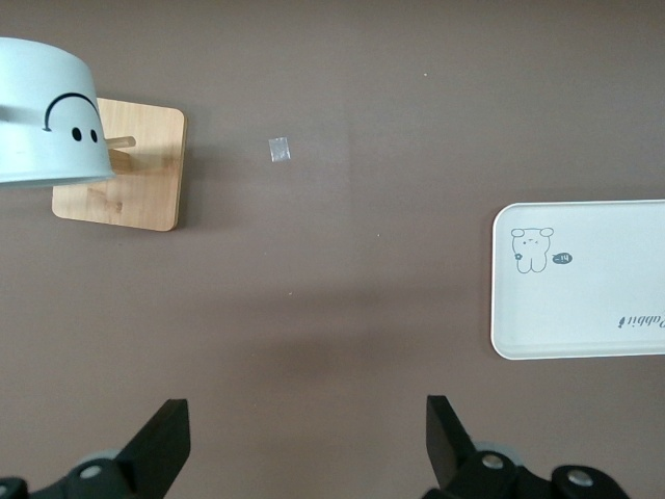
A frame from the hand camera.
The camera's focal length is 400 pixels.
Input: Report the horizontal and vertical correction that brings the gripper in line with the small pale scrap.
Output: left: 0.063 metres; up: 0.163 metres
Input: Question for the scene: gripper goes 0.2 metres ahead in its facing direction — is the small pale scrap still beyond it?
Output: yes
